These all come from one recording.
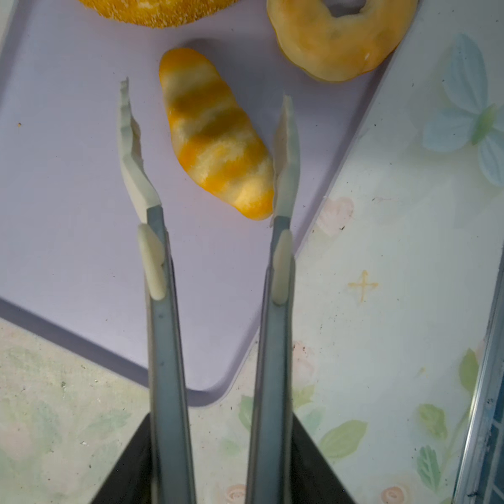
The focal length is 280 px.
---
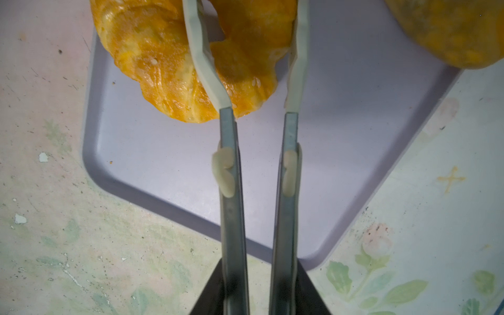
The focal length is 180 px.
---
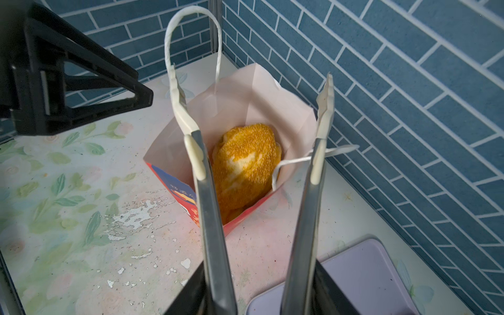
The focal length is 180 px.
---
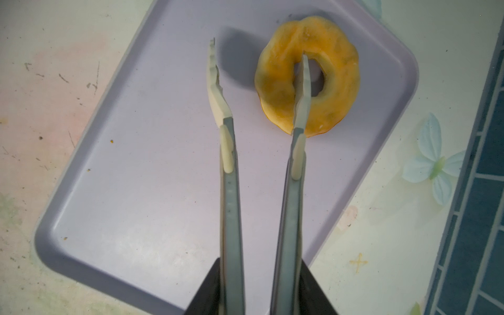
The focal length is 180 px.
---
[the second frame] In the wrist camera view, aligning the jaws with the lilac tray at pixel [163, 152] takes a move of 90 mm to the left and 18 mm up.
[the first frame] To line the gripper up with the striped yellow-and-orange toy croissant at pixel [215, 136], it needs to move 3 mm to the right.
